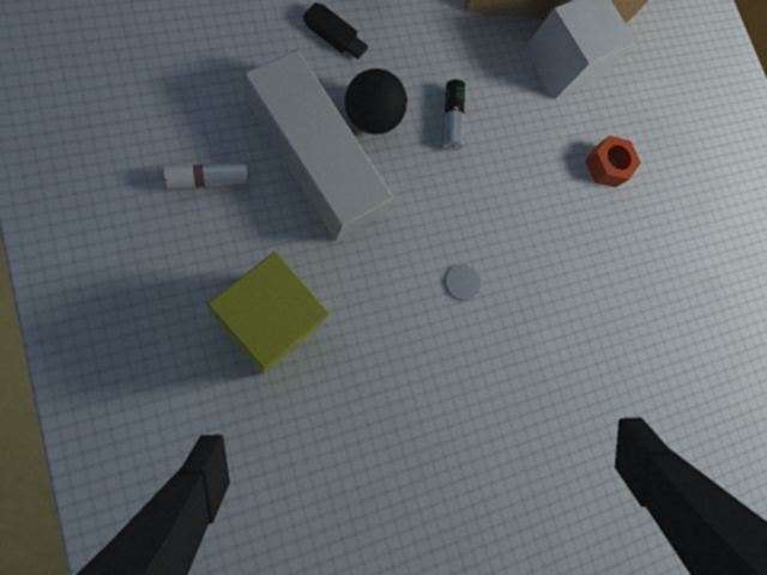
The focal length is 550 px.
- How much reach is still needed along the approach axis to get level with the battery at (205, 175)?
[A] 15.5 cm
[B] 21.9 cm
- [B]
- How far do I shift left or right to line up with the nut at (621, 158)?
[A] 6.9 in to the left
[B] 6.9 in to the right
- [B]
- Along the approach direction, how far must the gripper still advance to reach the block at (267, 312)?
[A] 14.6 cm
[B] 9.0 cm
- [A]
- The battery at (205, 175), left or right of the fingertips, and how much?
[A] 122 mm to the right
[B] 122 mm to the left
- [B]
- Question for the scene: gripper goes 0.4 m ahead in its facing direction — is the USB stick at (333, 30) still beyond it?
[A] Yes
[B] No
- [B]
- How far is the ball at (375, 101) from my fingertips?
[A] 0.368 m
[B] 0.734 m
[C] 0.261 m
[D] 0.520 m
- [C]
